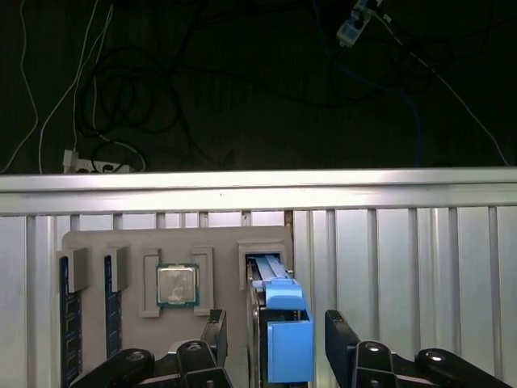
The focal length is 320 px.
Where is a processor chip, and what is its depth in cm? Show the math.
Pixel: (176, 278)
Opposite edges: (177, 264), (177, 305)
Span in pixels = 305 - 264 = 41 px
Actual span ~ 3.6 cm
Distance = focal length * actual span / span in pixels = 320 * 3.6 / 41 = 28.1 cm
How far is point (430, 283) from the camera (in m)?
0.30
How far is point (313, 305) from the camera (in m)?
0.30
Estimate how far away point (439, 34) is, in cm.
115.1
